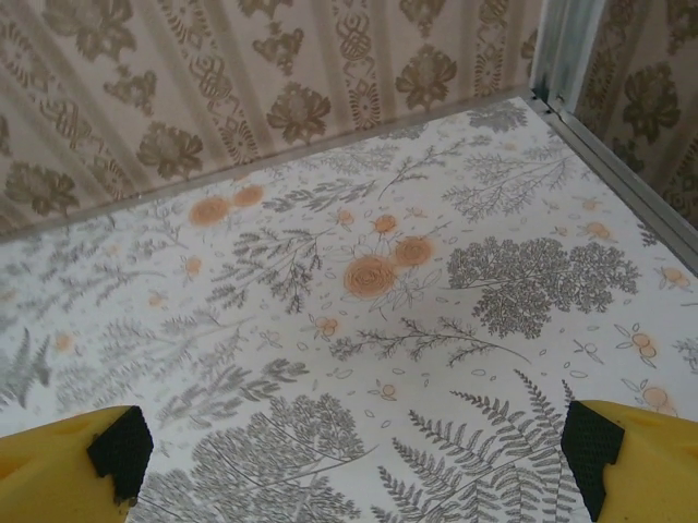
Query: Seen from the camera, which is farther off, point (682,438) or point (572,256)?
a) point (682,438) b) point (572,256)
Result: b
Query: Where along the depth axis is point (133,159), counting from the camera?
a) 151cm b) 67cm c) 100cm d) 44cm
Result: d
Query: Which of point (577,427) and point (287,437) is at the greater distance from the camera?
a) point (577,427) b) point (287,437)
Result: b
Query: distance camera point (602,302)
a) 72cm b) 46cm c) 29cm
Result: c
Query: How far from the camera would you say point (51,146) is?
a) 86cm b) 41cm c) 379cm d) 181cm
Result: b
